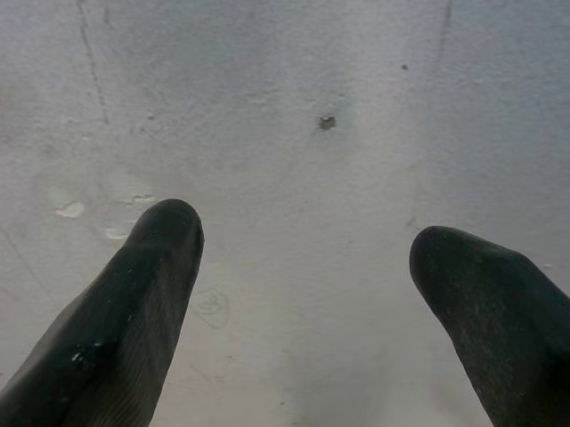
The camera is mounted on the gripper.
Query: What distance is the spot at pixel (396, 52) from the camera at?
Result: approximately 6.2 inches
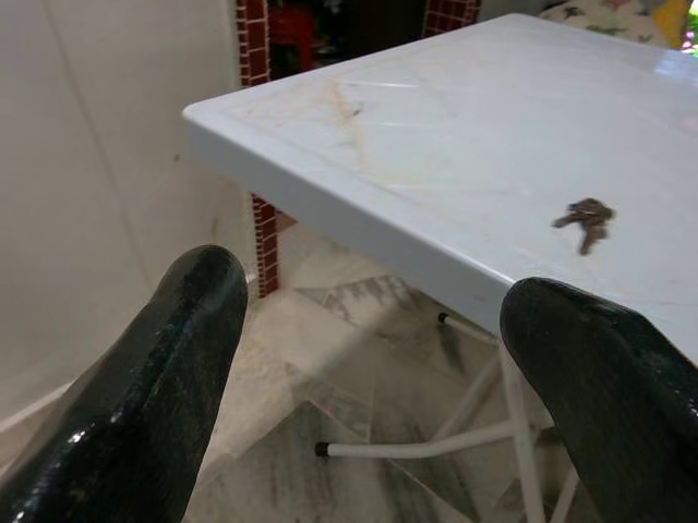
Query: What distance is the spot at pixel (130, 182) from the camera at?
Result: approximately 31.5 inches
